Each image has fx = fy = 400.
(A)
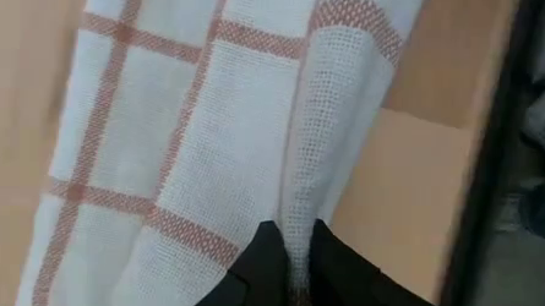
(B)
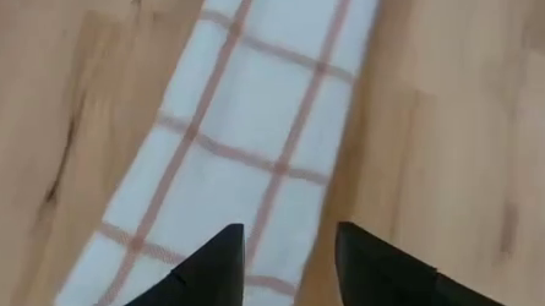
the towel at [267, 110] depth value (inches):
10.0
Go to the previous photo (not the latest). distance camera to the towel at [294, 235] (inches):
3.7
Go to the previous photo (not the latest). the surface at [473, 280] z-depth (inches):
7.5
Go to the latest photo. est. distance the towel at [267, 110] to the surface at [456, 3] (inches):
6.6
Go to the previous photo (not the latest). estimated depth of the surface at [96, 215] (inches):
5.8
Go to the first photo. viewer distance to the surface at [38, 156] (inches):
6.4
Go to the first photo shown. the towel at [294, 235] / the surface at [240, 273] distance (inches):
0.9
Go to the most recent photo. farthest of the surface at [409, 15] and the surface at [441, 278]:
surface at [409, 15]
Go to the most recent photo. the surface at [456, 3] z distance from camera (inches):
11.8
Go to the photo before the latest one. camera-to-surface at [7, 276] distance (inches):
6.4
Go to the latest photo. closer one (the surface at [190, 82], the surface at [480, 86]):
surface at [190, 82]
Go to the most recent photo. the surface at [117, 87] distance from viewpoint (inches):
9.4
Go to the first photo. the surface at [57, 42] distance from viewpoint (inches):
6.4
